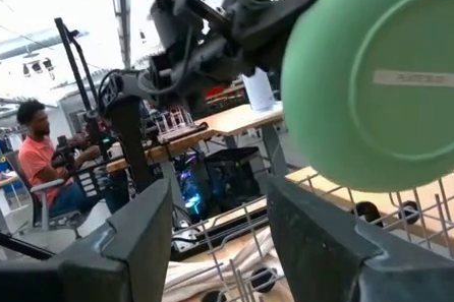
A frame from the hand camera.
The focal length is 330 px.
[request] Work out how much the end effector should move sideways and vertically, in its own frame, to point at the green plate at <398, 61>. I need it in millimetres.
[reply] 167 millimetres right, 22 millimetres up
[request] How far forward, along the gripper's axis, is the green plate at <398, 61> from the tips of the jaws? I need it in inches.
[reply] ~7.4 inches
